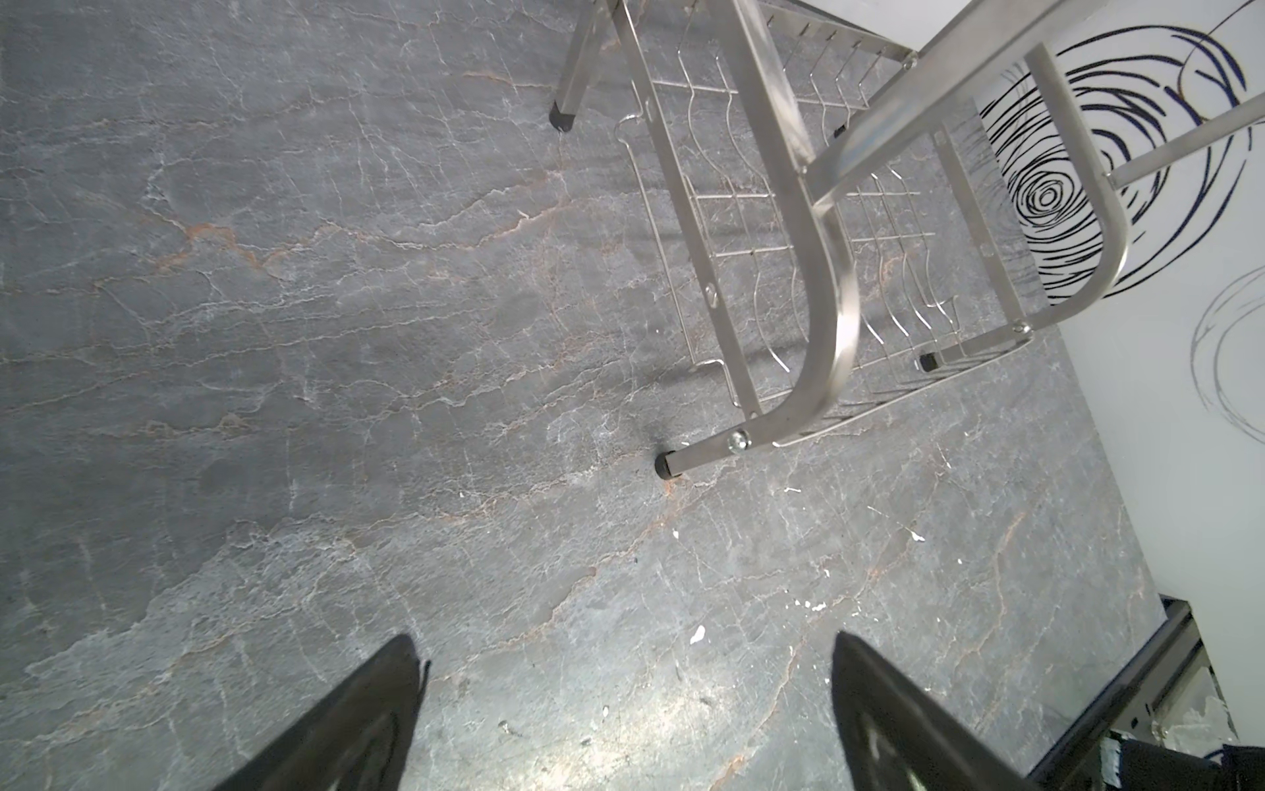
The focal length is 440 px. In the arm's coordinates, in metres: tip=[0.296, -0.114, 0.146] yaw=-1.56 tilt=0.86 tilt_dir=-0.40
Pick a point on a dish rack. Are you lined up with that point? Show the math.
Dish rack: at (784, 103)
Going straight down, the gripper lands at: (501, 595)
Gap right in the image ≈ 0.055 m
Gap up in the image ≈ 0.156 m
Image right, in the arm's axes = (cos(yaw), sin(yaw)) = (cos(-1.56), sin(-1.56)) = (0.011, -1.000)
Image up, in the arm's axes = (-sin(yaw), cos(yaw)) = (1.000, 0.011)
Move = gap right · image right + gap up · image up = 0.055 · (0.011, -1.000) + 0.156 · (1.000, 0.011) = (0.157, -0.053) m
Goal = tip + move = (0.296, -0.114) + (0.157, -0.053) = (0.453, -0.167) m
Length of the move = √(0.157² + (-0.053)²) = 0.166 m
Lined up (within 0.02 m)? 0.166 ≥ 0.02, so no
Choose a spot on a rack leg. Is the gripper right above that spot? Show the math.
Rack leg: at (586, 67)
Going straight down, the gripper lands at: (501, 595)
Gap right in the image ≈ 0.019 m
Gap up in the image ≈ 0.276 m
Image right, in the arm's axes = (cos(yaw), sin(yaw)) = (cos(-1.56), sin(-1.56)) = (0.011, -1.000)
Image up, in the arm's axes = (-sin(yaw), cos(yaw)) = (1.000, 0.011)
Move = gap right · image right + gap up · image up = 0.019 · (0.011, -1.000) + 0.276 · (1.000, 0.011) = (0.276, -0.016) m
Goal = tip + move = (0.296, -0.114) + (0.276, -0.016) = (0.572, -0.130) m
Length of the move = √(0.276² + (-0.016)²) = 0.276 m
Lined up (within 0.02 m)? 0.276 ≥ 0.02, so no
